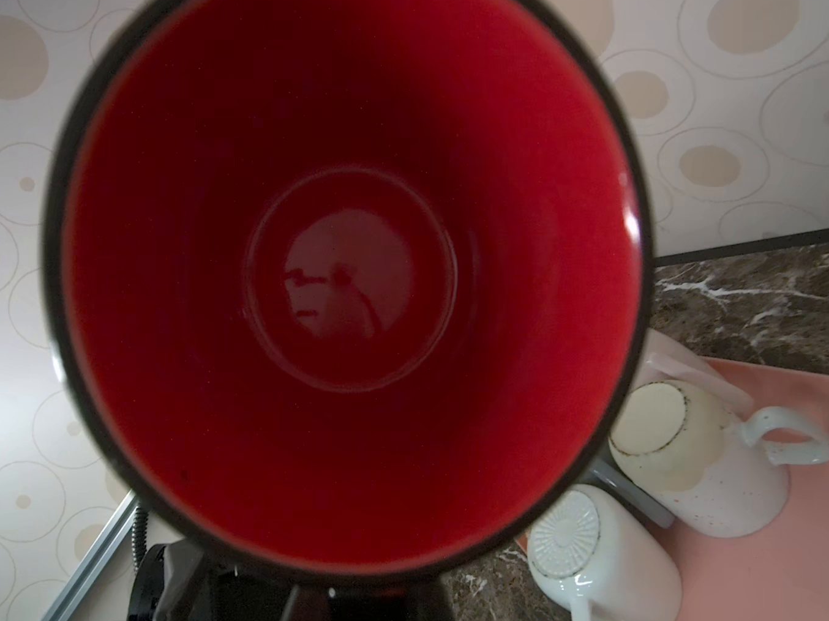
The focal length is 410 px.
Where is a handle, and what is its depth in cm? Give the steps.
Pixel: (809, 452)
Edges: (754, 414), (821, 463)
Size in pixels = √((821 - 754)² + (463 - 414)²) = 83 px
Physical size ≈ 5.9 cm
Distance = focal length × physical size / size in pixels = 410 × 5.9 / 83 = 29.1 cm
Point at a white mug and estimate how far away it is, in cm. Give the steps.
Pixel: (605, 571)
Edges: (572, 617), (653, 539)
Size in pixels = √((653 - 572)² + (617 - 539)²) = 112 px
Physical size ≈ 9.2 cm
Distance = focal length × physical size / size in pixels = 410 × 9.2 / 112 = 33.7 cm
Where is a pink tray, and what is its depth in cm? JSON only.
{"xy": [821, 602], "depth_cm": 26.1}
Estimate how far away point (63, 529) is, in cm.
56.8
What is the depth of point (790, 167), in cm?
40.2
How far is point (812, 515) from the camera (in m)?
0.289
